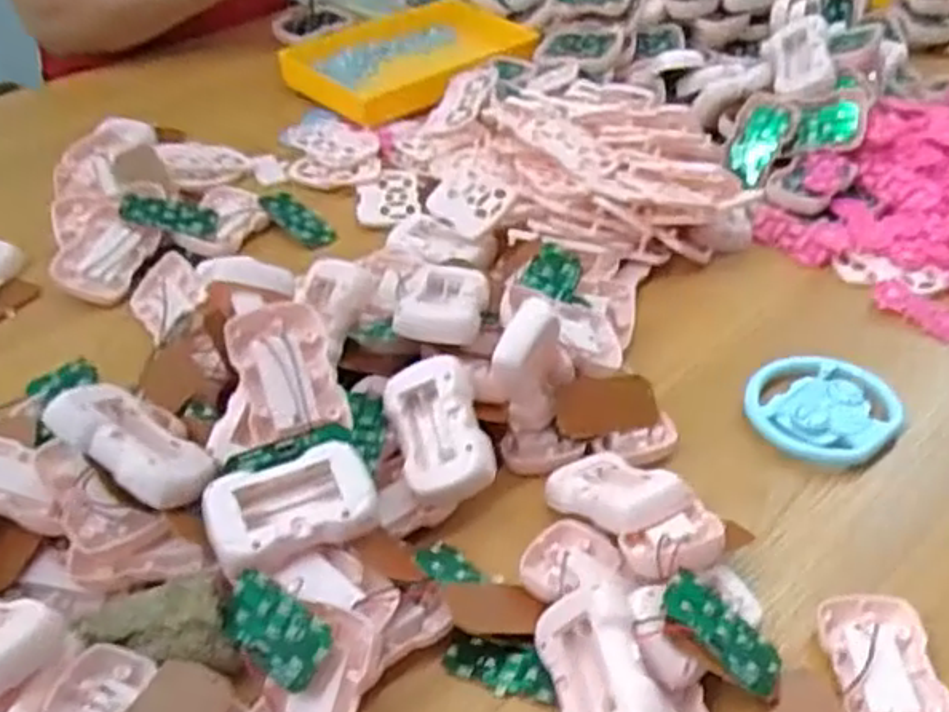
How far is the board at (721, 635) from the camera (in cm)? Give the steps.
Endpoints: (667, 582), (777, 685)
Real size ≈ 7.7 cm
Apparent size = √((777 − 667)² + (685 − 582)²) = 151 px
Focal length ≈ 940 px
Depth = focal length × real size ÷ apparent size = 940 × 7.7 ÷ 151 = 47.9 cm
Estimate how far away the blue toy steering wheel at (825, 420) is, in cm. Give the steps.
Endpoints: (745, 386), (898, 437)
Real size ≈ 10.9 cm
Apparent size = √((898 − 745)² + (437 − 386)²) = 161 px
Depth = focal length × real size ÷ apparent size = 940 × 10.9 ÷ 161 = 63.6 cm
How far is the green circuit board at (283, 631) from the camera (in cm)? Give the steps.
Endpoints: (227, 597), (320, 666)
Real size ≈ 5.6 cm
Apparent size = √((320 − 227)² + (666 − 597)²) = 116 px
Depth = focal length × real size ÷ apparent size = 940 × 5.6 ÷ 116 = 45.4 cm
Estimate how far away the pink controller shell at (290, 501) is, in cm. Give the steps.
Endpoints: (206, 536), (374, 481)
Real size ≈ 9.3 cm
Apparent size = √((374 − 206)² + (536 − 481)²) = 177 px
Depth = focal length × real size ÷ apparent size = 940 × 9.3 ÷ 177 = 49.4 cm
